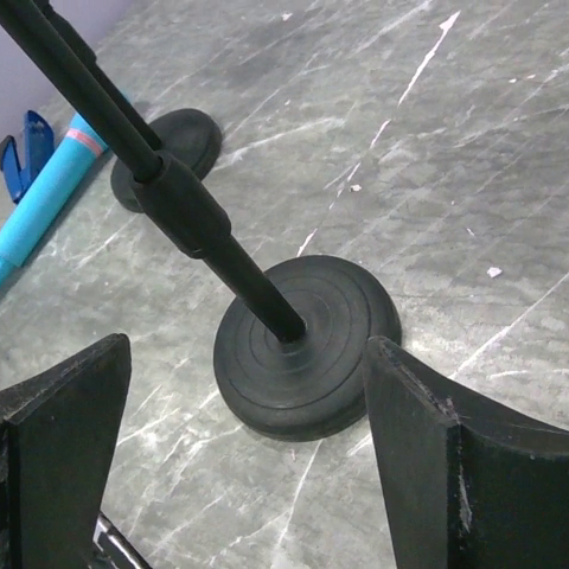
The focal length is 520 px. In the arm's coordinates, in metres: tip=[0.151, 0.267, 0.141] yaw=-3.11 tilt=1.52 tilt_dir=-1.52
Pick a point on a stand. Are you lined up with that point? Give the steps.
Stand: at (311, 308)
Going straight down, the gripper lands at: (384, 469)
Gap right in the picture: about -0.024 m
Gap up in the picture: about 0.087 m
Picture right, in the arm's axes = (cos(yaw), sin(yaw)) = (cos(-3.11), sin(-3.11)) = (-1.000, -0.032)
Picture up, in the arm's axes = (-sin(yaw), cos(yaw)) = (0.032, -1.000)
Move = gap right * picture right + gap up * picture up = -0.024 * (-1.000, -0.032) + 0.087 * (0.032, -1.000) = (0.027, -0.086) m
New position = tip + move = (0.151, 0.267) + (0.027, -0.086) = (0.178, 0.181) m
Length of the move = sqrt(0.027^2 + (-0.086)^2) = 0.090 m
Lined up (within 0.02 m)? 0.090 >= 0.02, so no
